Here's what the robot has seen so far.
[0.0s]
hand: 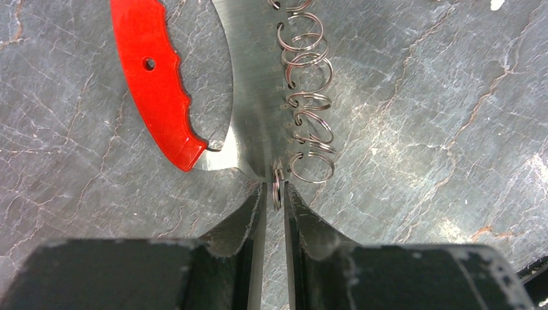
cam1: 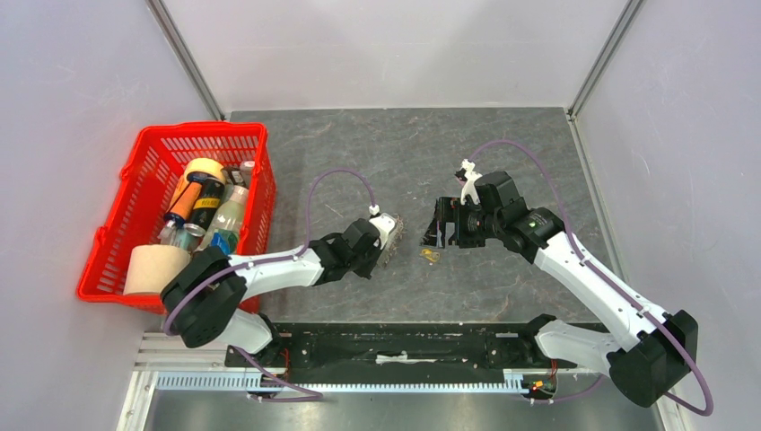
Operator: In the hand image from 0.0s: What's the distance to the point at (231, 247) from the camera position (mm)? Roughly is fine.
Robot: I'd estimate 71 millimeters.
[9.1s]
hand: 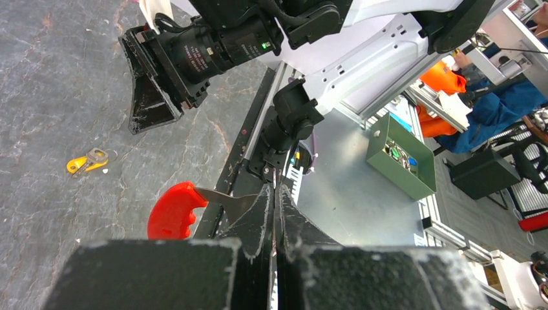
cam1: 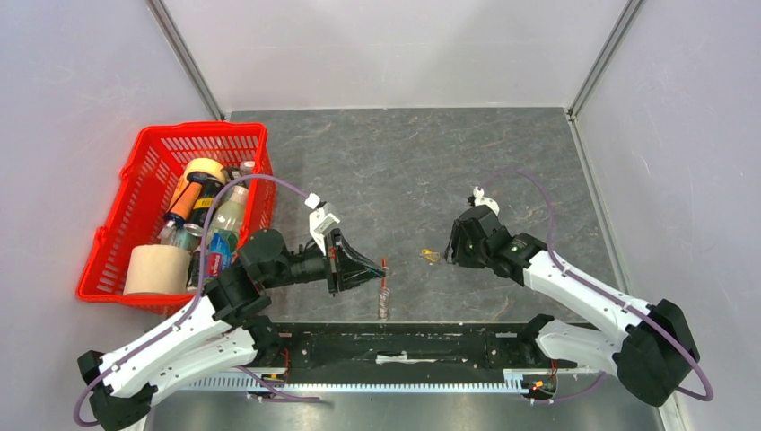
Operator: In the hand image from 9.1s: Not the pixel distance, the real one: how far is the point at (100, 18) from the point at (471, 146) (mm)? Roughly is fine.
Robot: Estimated: 1678 millimeters.
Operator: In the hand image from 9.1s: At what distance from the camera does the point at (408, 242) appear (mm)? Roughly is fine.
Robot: The camera is 657 millimeters from the point at (408, 242).
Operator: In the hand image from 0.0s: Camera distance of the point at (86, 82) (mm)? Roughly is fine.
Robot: Estimated at 149 millimeters.
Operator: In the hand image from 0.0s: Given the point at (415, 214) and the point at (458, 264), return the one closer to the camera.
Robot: The point at (458, 264) sits closer.
